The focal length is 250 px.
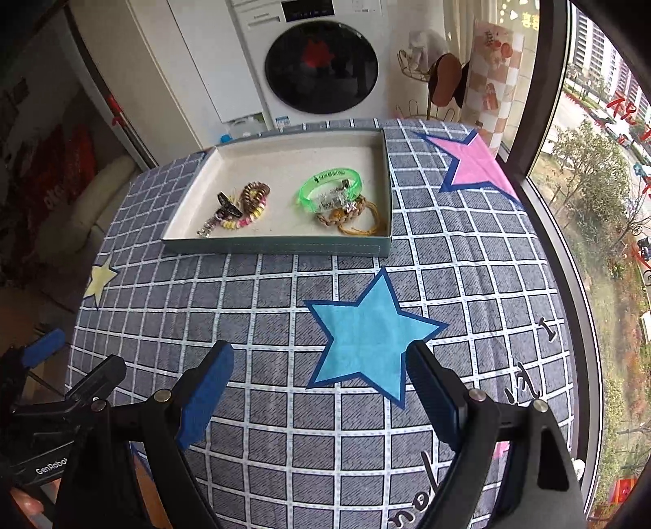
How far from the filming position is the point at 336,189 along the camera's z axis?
298 mm

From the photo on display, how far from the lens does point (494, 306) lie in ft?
0.689

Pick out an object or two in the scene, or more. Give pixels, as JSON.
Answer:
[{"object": "big window", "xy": [590, 171]}]

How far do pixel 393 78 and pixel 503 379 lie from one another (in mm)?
1208

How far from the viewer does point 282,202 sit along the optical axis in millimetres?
315

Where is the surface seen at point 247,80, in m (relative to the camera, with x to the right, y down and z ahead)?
(-0.336, -0.926, 0.866)

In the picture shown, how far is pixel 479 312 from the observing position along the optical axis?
210 mm

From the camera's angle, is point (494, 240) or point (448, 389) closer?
point (448, 389)

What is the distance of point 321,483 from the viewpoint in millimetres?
166

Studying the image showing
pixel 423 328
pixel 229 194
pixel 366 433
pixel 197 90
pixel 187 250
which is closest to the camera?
pixel 366 433

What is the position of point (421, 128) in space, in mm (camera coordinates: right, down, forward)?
(181, -263, 358)

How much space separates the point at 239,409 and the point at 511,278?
1.041ft

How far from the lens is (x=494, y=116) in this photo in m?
0.525

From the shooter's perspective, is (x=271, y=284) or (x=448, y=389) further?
(x=271, y=284)

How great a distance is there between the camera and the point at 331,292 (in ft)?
0.821

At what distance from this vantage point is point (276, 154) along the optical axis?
37.5 centimetres

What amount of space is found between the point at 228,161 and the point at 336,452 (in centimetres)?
45.7

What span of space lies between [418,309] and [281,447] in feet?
0.602
